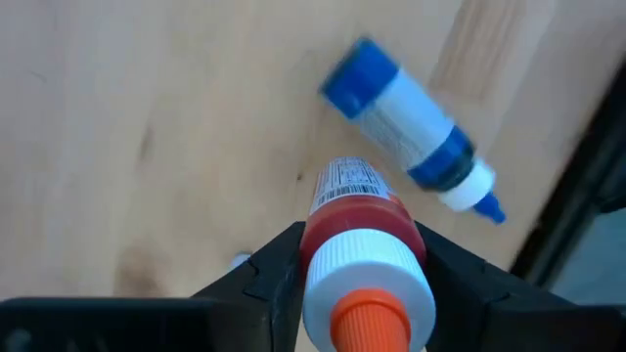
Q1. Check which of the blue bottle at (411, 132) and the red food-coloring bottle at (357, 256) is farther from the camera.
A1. blue bottle

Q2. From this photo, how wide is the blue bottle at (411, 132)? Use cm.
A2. 3.2

